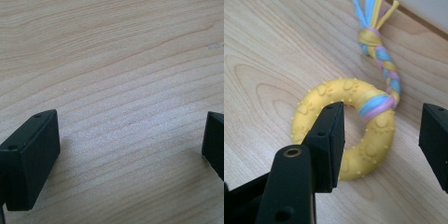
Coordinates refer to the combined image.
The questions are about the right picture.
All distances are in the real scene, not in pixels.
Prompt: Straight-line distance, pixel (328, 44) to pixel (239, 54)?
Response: 7.9 cm

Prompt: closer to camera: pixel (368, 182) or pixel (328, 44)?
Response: pixel (368, 182)

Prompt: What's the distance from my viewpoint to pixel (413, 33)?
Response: 16.3 cm

